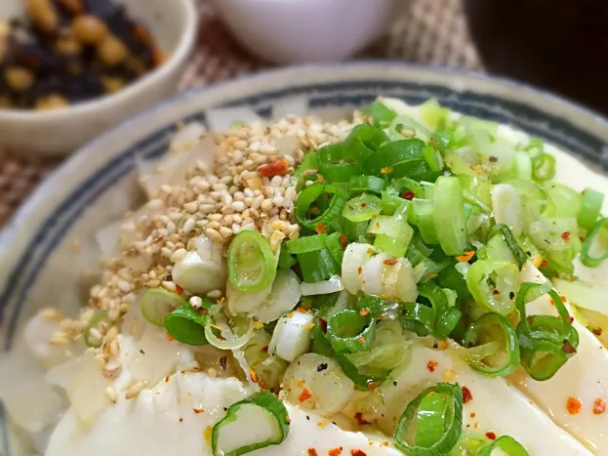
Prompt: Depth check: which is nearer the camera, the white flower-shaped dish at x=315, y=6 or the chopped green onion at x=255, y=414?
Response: chopped green onion

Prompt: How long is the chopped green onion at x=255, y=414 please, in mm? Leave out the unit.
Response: 19

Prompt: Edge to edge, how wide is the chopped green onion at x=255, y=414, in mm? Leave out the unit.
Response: 12

